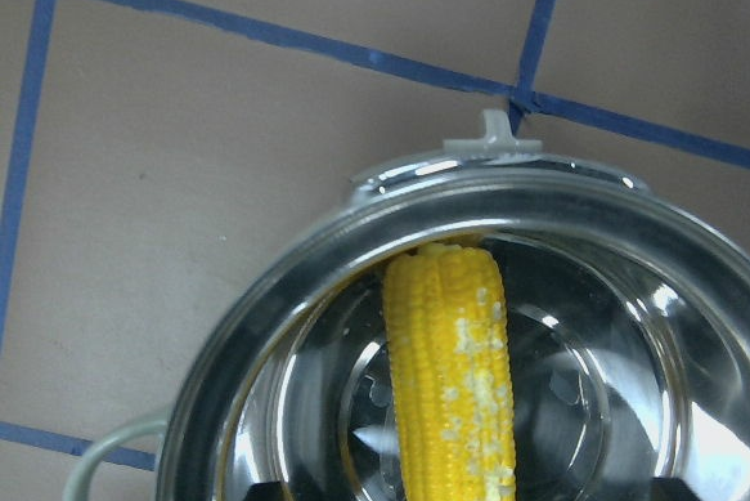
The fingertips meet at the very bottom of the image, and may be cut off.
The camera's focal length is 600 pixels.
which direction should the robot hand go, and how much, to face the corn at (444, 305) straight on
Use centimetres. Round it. left 0, up 4
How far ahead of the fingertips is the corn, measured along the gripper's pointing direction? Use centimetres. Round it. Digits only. 8
